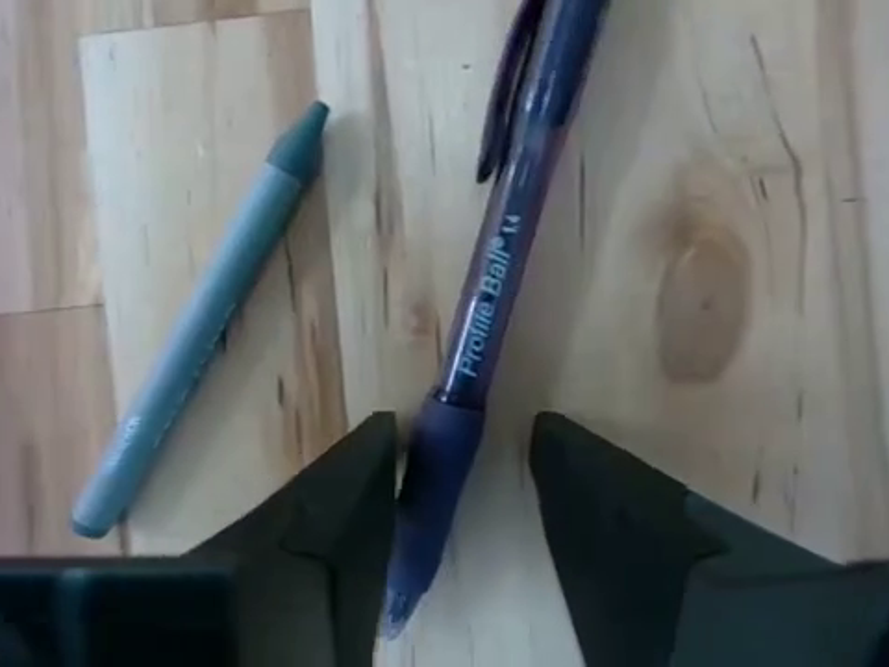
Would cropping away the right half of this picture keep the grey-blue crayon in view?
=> yes
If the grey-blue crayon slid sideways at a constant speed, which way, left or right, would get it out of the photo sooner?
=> left
